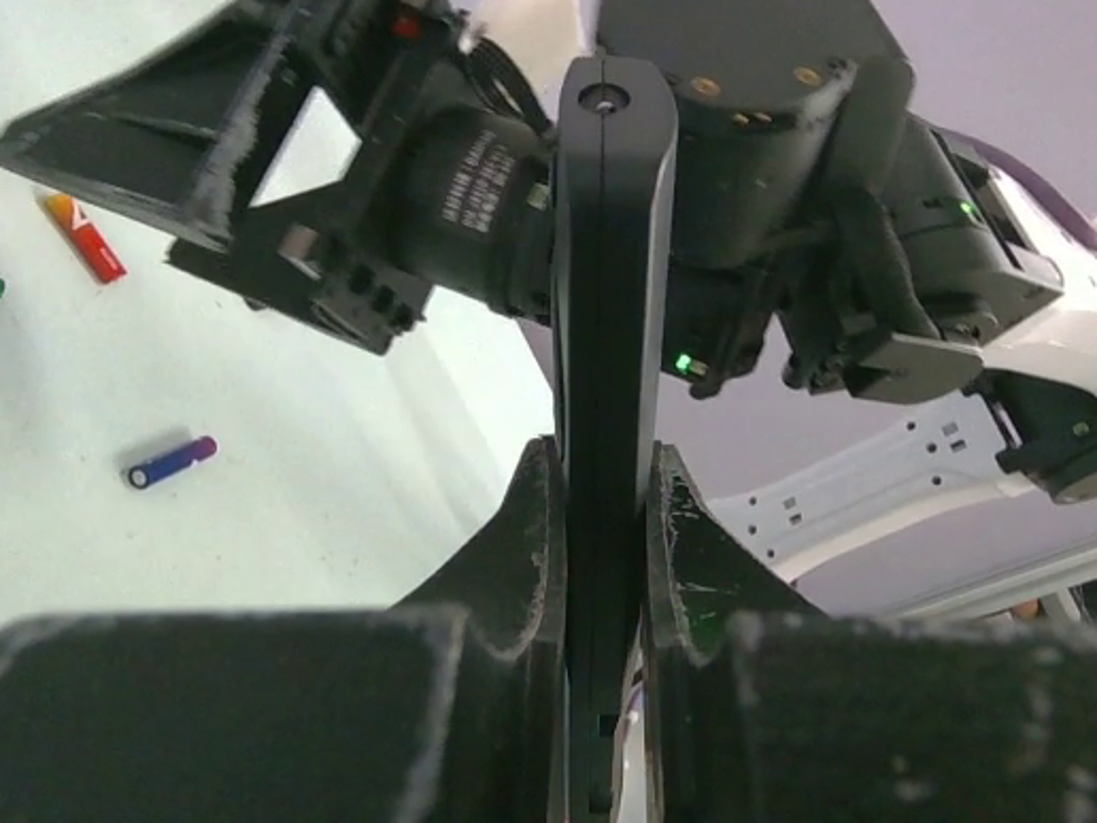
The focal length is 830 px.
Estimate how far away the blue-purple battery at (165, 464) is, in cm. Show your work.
Actual size ≈ 4.1 cm
Edges: (128, 481), (215, 442)
Size in pixels = √((215 − 128)² + (481 − 442)²) = 95 px
Depth = focal length × actual size ÷ size in pixels = 830 × 4.1 ÷ 95 = 35.8 cm
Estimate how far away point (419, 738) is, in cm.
3.9
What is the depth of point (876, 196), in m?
0.225
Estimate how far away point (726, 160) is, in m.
0.184
